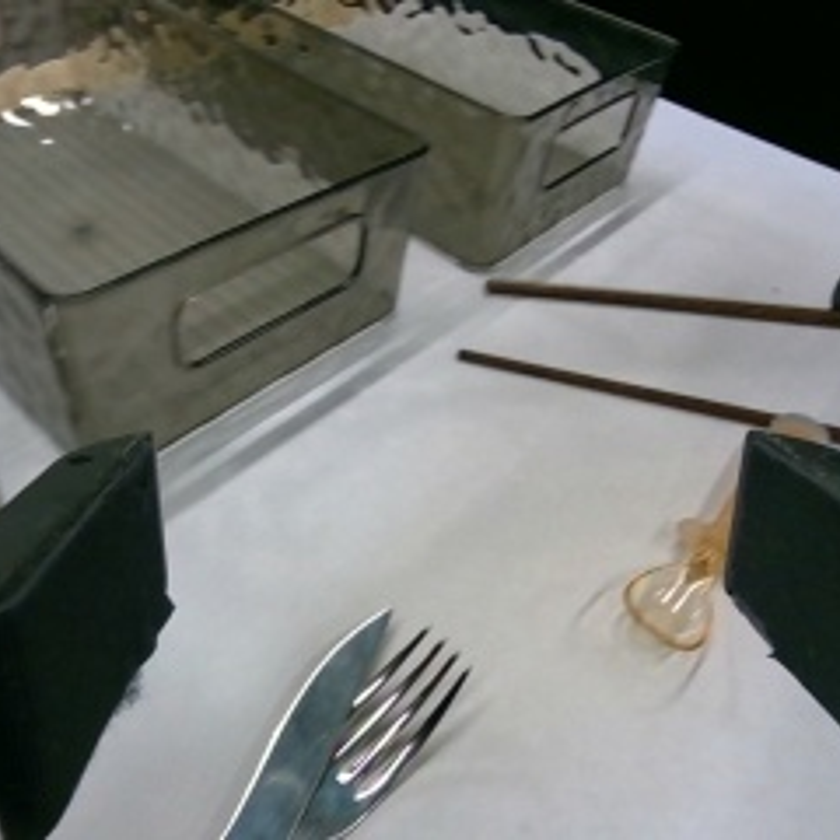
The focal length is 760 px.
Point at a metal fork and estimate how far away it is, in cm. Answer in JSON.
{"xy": [386, 733], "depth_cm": 20.5}
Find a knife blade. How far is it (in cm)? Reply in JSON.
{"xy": [302, 740], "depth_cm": 19.6}
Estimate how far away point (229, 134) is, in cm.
35.8
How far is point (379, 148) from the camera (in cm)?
29.4
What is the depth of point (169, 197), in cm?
36.8
